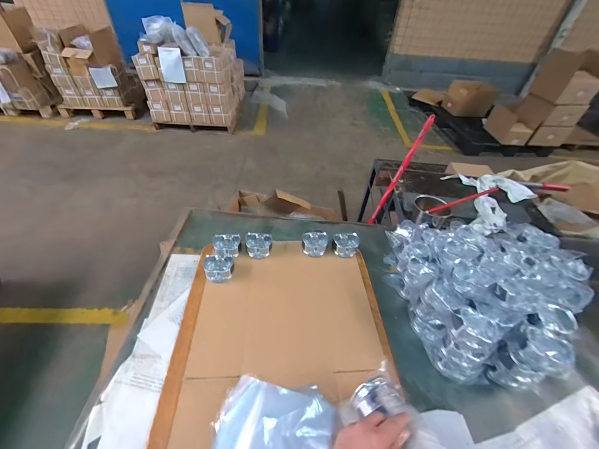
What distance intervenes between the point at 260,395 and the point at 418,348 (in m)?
0.387

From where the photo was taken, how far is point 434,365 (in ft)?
2.041

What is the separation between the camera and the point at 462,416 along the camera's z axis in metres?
0.559

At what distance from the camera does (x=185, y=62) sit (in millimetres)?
2418

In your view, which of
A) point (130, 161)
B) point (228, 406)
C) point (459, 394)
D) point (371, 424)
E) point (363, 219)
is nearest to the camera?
point (371, 424)

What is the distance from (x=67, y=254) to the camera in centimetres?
167.6

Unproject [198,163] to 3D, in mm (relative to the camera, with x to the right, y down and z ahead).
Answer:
(-923, -557, 2453)

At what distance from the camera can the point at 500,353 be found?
22.30 inches

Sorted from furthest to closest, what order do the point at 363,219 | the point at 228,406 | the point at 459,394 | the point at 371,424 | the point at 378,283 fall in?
1. the point at 363,219
2. the point at 378,283
3. the point at 459,394
4. the point at 228,406
5. the point at 371,424

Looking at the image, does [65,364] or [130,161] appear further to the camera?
[130,161]

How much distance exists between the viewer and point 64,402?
117.9 cm

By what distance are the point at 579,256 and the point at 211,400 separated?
1076 millimetres

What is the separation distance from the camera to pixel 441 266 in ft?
2.342

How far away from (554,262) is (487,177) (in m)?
0.614

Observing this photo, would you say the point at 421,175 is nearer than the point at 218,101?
Yes

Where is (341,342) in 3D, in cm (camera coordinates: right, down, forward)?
(10.2, 28.6, 64.7)

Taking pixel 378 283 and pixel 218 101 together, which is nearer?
pixel 378 283

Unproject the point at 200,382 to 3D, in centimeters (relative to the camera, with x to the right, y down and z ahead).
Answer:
(-20.9, 33.6, 56.8)

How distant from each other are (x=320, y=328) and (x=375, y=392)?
210mm

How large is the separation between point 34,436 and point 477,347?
1.668 m

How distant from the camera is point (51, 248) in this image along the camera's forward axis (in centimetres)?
170.5

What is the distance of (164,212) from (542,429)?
2.253 metres

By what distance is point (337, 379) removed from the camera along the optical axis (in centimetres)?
59.5
